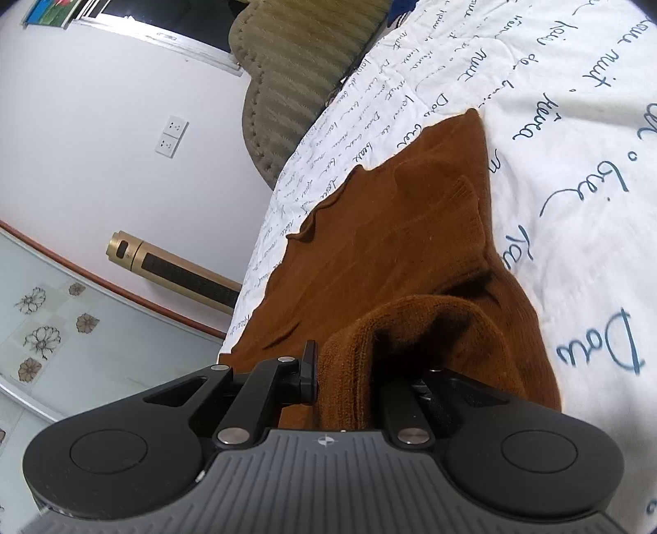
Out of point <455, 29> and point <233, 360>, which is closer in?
point <455, 29>
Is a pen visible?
no
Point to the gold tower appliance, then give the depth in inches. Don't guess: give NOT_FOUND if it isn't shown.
<172, 266>, 42 in
